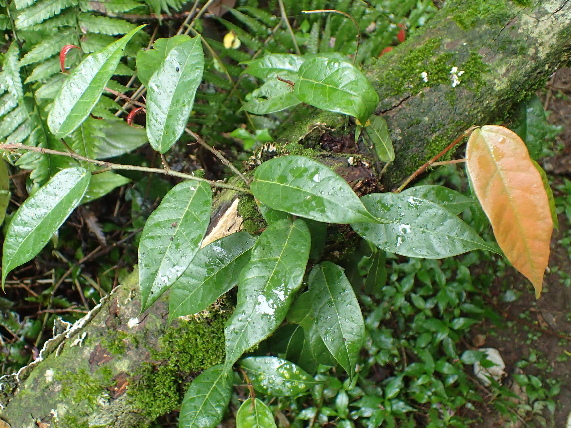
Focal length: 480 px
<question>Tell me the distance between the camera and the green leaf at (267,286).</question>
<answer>0.381 meters.</answer>
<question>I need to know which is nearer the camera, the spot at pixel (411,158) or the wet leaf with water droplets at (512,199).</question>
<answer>The wet leaf with water droplets at (512,199).</answer>
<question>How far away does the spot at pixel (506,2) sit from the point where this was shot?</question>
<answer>0.519 meters.</answer>
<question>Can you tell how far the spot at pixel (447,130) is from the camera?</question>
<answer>0.520 meters.</answer>
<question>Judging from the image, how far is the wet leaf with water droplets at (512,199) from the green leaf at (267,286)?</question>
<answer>0.204 meters.</answer>
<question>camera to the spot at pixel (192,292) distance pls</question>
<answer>0.439 meters.</answer>
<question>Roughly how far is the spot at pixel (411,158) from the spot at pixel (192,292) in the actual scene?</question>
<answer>0.284 meters.</answer>
